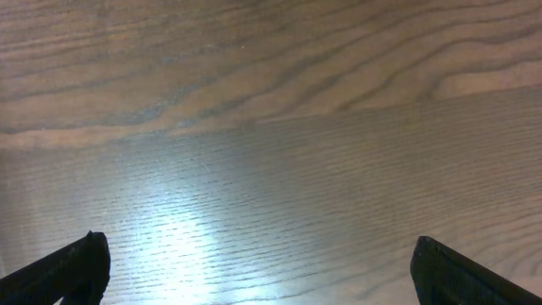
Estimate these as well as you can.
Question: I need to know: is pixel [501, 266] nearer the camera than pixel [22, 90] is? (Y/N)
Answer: N.

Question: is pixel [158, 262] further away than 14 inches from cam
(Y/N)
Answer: N.

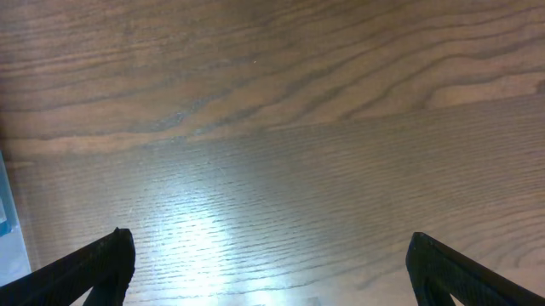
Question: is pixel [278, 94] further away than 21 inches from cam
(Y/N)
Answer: N.

